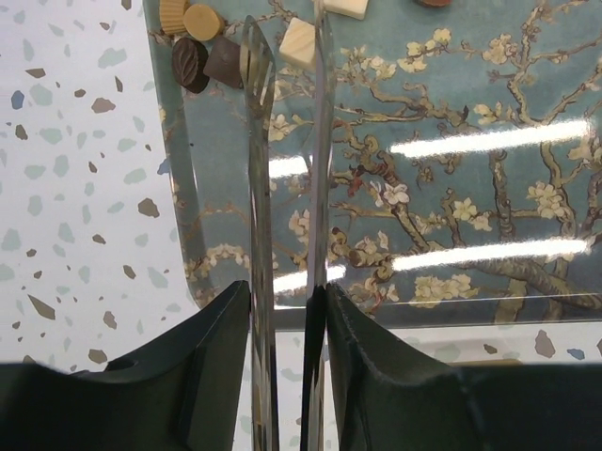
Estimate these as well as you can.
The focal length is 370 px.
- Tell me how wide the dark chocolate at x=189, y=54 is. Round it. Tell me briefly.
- About 0.02 metres across.
